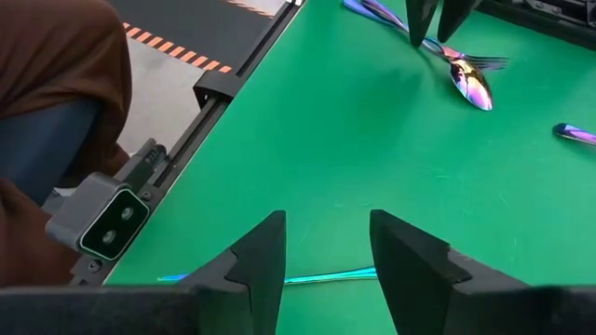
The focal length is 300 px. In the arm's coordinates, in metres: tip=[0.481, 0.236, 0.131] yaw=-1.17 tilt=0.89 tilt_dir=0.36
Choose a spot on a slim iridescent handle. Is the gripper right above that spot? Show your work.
Slim iridescent handle: at (318, 278)
Going straight down, the gripper lands at: (305, 281)
Gap right in the image ≈ 0.010 m
Gap up in the image ≈ 0.002 m
Image right, in the arm's axes = (cos(yaw), sin(yaw)) = (cos(-1.17), sin(-1.17)) = (0.390, -0.921)
Image up, in the arm's axes = (-sin(yaw), cos(yaw)) = (0.921, 0.390)
Move = gap right × image right + gap up × image up = 0.010 × (0.390, -0.921) + 0.002 × (0.921, 0.390) = (0.006, -0.008) m
New position = tip + move = (0.481, 0.236) + (0.006, -0.008) = (0.487, 0.228) m
Length of the move = √(0.006² + (-0.008)²) = 0.010 m
Lined up (within 0.02 m)? 0.010 < 0.02, so yes
